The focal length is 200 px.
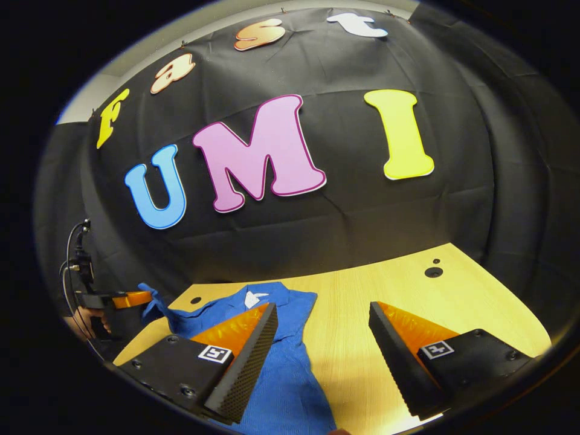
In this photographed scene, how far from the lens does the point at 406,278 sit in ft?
1.462

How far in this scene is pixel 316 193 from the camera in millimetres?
517

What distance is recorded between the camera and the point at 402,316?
0.095m

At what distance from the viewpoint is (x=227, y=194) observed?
22.54 inches

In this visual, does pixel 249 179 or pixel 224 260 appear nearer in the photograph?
pixel 249 179

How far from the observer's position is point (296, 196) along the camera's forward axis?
53.1 cm

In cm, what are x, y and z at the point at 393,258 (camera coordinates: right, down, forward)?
(34.3, 15.8, 56.5)

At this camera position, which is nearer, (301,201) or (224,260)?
(301,201)

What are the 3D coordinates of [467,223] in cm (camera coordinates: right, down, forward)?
(60.0, 1.9, 44.6)

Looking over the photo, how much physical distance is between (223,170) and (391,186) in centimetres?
48.8

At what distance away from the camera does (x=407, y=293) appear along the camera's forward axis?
15.16 inches

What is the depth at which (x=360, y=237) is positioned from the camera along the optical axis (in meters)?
0.552

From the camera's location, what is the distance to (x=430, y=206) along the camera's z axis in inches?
18.15

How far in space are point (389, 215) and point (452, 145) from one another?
1.086 feet

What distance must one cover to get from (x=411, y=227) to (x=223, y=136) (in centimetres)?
65.0

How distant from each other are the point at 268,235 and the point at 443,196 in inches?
22.43

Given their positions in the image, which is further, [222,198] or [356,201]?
[222,198]
